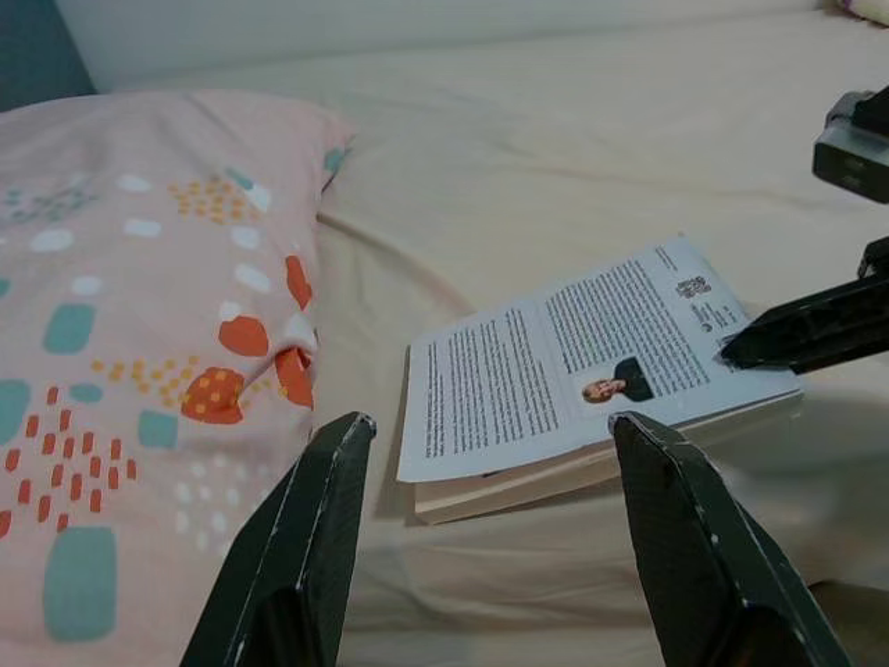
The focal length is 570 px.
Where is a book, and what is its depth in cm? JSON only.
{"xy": [517, 388], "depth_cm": 34.3}
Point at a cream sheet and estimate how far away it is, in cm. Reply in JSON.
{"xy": [510, 167], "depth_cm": 60.3}
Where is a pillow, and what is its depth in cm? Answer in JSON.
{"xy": [159, 257], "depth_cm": 30.4}
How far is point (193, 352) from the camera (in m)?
0.275
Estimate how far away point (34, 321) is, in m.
0.251
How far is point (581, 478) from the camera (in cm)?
30.7
